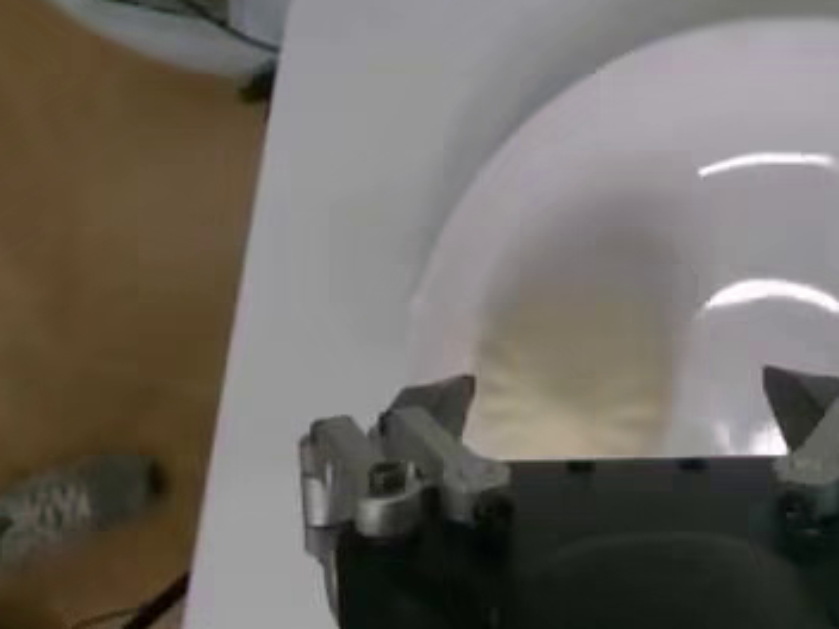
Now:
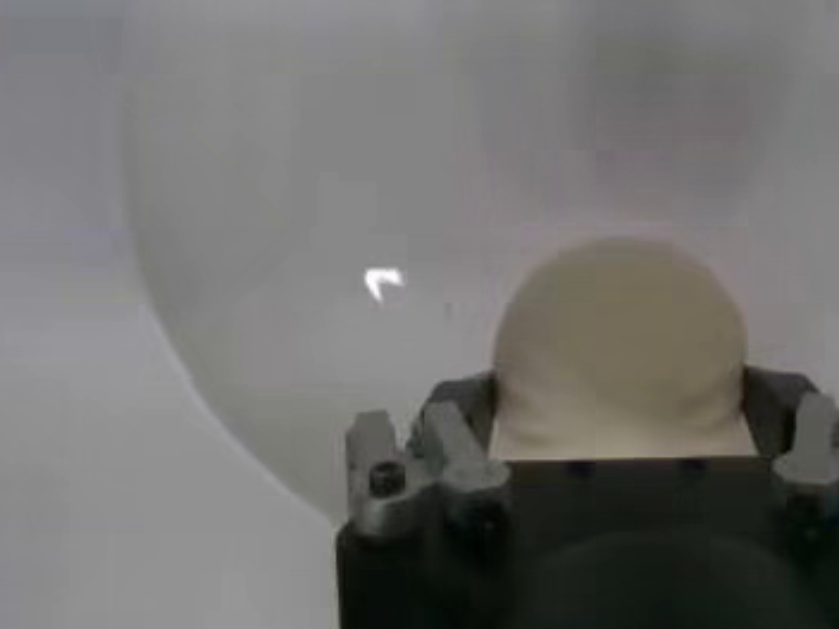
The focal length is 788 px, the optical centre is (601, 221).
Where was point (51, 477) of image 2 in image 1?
[294, 597]
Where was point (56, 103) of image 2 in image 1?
[356, 303]
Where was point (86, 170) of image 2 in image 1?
[368, 359]
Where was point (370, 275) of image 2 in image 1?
hidden
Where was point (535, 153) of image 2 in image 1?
[730, 406]
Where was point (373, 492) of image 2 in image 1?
on the gripper
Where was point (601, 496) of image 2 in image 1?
on the gripper
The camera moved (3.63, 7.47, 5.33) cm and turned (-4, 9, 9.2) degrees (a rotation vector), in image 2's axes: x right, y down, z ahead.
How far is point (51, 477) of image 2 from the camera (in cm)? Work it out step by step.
In image 1: (294, 597)
Lens distortion: small
Without the rotation = (294, 597) rotated by (4, -9, -9.2) degrees = (219, 610)
Parallax in x = 219 - 51 = 168 px
Pixels from centre = 219 - 601 = -382 px
Depth = (focal length * move right - pixels from centre * move ahead) / parallax = (788 * 3.63 - (-382) * 5.33) / 168 = (2860.44 - (-2036.06)) / 168 = 4896.5 / 168 = 29.1 cm
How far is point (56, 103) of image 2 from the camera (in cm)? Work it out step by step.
In image 1: (356, 303)
Lens distortion: small
Without the rotation = (356, 303) rotated by (4, -9, -9.2) degrees = (228, 302)
Parallax in y = 302 - 103 = 199 px
Pixels from centre = 302 - 221 = 81 px
Depth = (focal length * move down - pixels from centre * move ahead) / parallax = (788 * 7.47 - 81 * 5.33) / 199 = (5886.36 - 431.73) / 199 = 5454.63 / 199 = 27.4 cm
